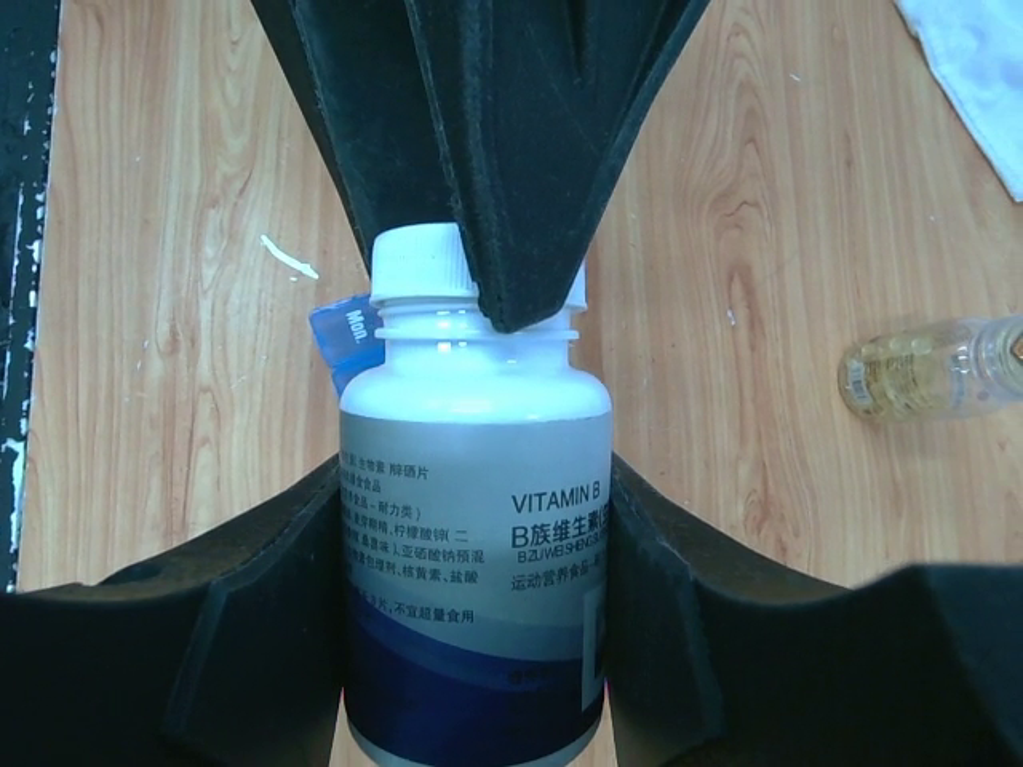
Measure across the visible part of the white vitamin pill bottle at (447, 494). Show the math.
Real size ≈ 4.5 cm
Edges: (341, 494), (608, 494)
Apparent size = 608 - 341 = 267 px
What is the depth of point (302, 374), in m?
0.30
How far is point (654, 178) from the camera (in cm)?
35.8
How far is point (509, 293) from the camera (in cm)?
9.3
